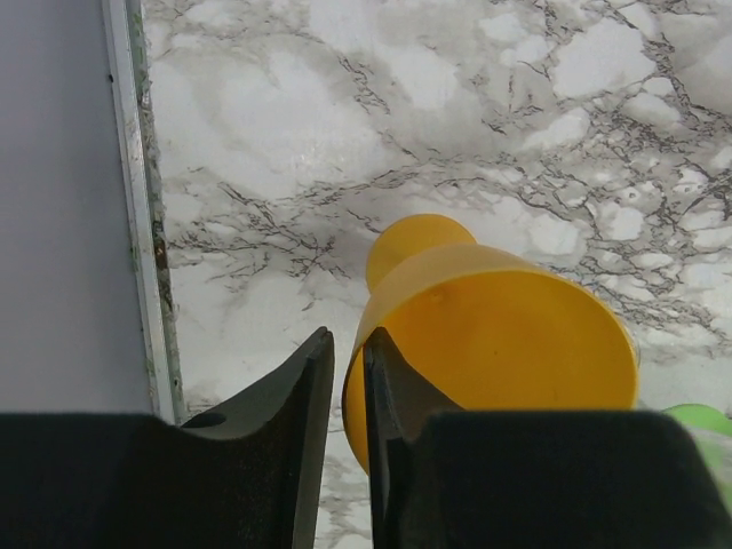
A string stretched from the surface at (427, 160) to the surface at (310, 94) would measure 8.0 cm.
The range from the camera to the surface at (288, 381) is 9.5 cm.
Looking through the camera, the surface at (173, 97) is about 26.5 cm away.
The surface at (304, 483) appears at a camera distance of 8.2 cm.
The surface at (316, 40) sits 25.7 cm from the camera.
